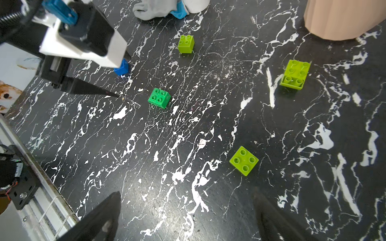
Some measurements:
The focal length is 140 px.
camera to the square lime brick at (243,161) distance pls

21.3 cm.

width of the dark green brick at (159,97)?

4.5 cm.

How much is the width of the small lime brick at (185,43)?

3.6 cm.

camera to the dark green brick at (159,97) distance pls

29.5 cm.

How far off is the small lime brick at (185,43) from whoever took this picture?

31.9 cm.

